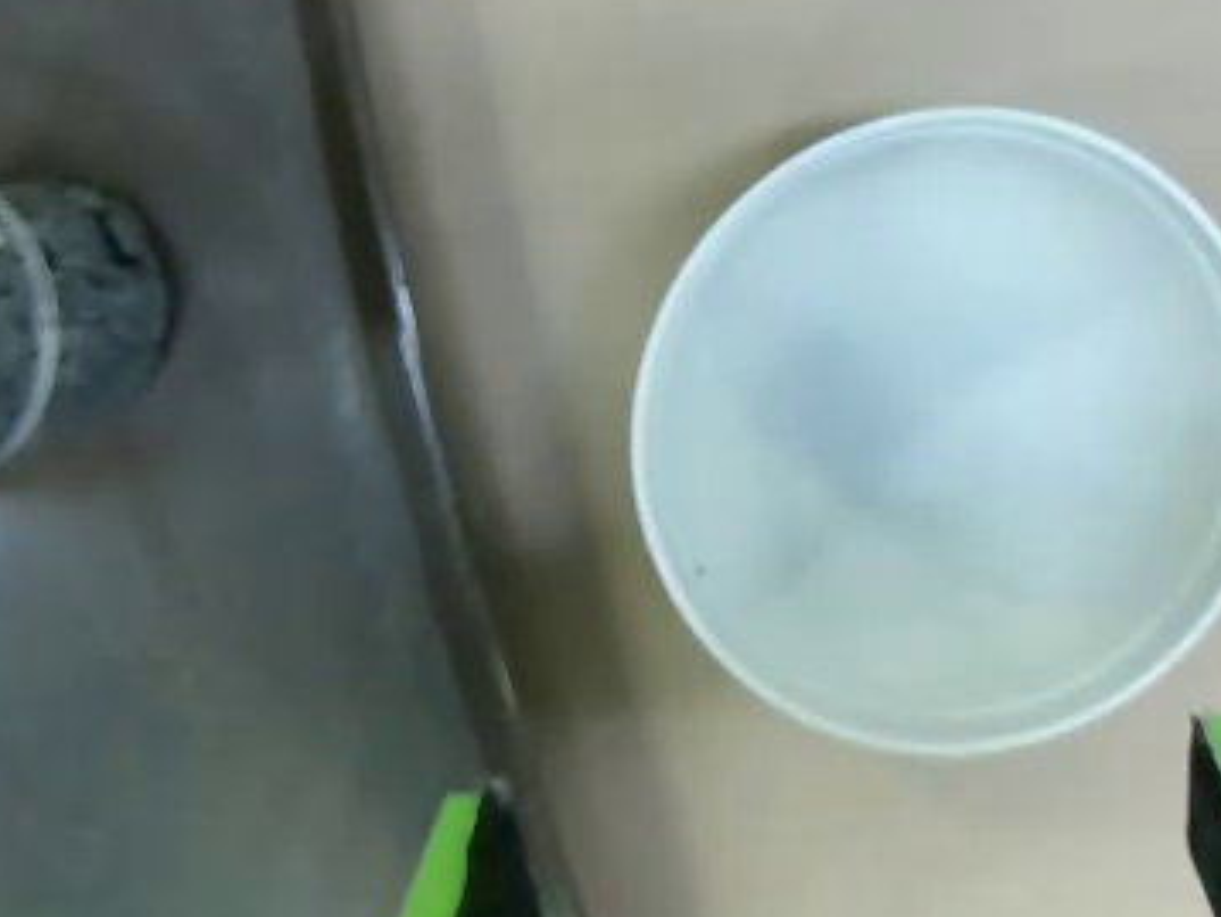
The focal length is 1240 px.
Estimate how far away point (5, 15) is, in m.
0.22
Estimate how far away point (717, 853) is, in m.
0.26
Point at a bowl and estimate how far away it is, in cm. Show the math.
Location: (953, 427)
Opposite edges: (956, 110), (956, 755)
Span in the image = 755 − 110 = 645 px
Real span ≈ 12.9 cm
Distance from the camera = focal length × real span / span in the image = 1240 × 12.9 / 645 = 24.8 cm
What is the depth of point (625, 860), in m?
0.26
